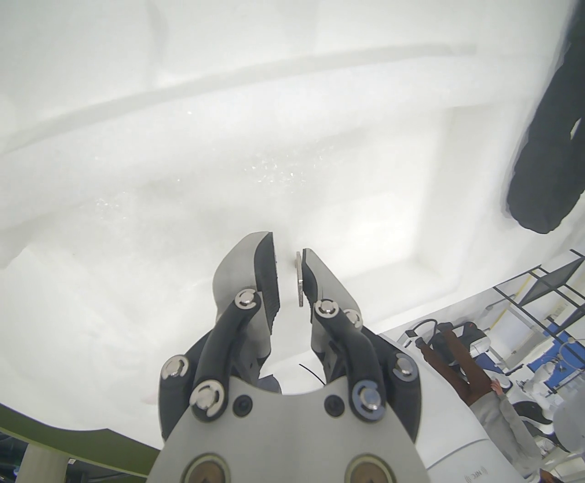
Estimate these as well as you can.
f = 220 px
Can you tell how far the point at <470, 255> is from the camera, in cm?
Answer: Close to 25.1cm.
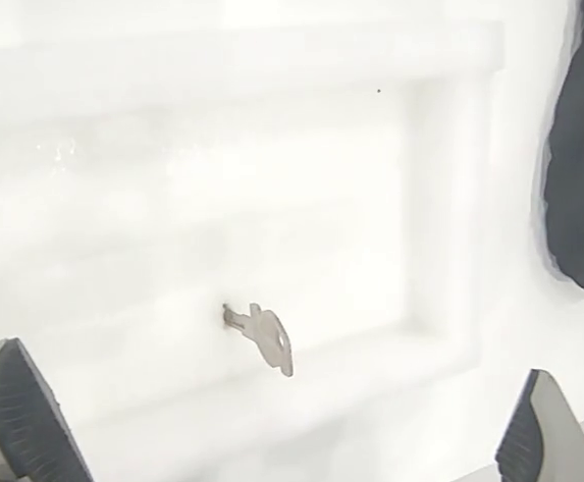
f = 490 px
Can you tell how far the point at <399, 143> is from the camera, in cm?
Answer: Close to 24.8cm.
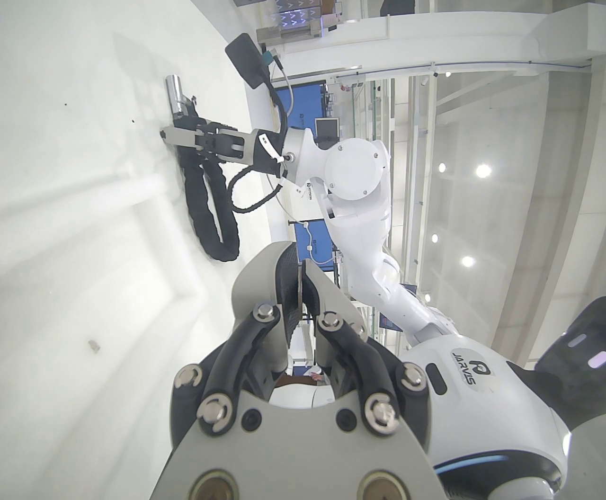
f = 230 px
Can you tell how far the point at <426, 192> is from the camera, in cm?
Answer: Close to 453.8cm.
